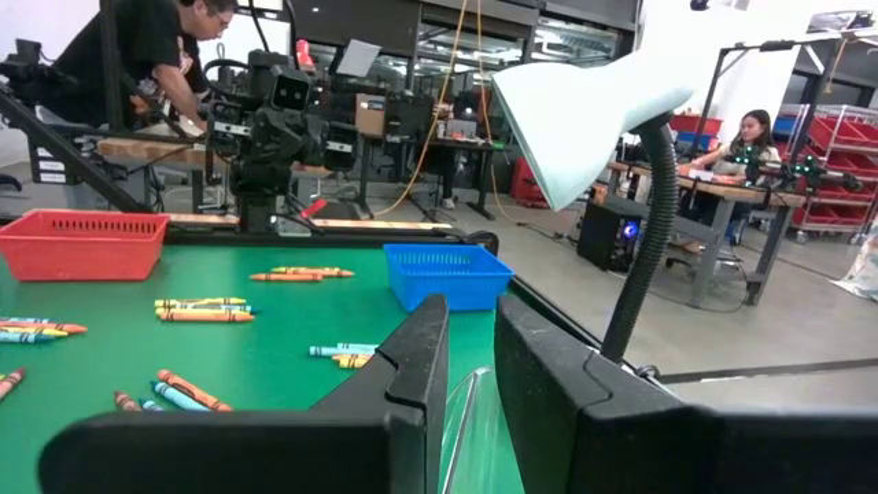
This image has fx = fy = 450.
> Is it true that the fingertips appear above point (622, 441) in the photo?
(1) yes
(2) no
1
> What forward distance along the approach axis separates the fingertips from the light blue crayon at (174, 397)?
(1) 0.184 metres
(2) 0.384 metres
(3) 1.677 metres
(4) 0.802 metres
1
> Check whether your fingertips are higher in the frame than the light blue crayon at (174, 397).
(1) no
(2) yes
2
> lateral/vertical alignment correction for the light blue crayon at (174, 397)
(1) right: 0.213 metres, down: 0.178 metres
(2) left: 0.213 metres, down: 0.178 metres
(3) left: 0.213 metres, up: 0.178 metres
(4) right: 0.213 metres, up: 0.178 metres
2
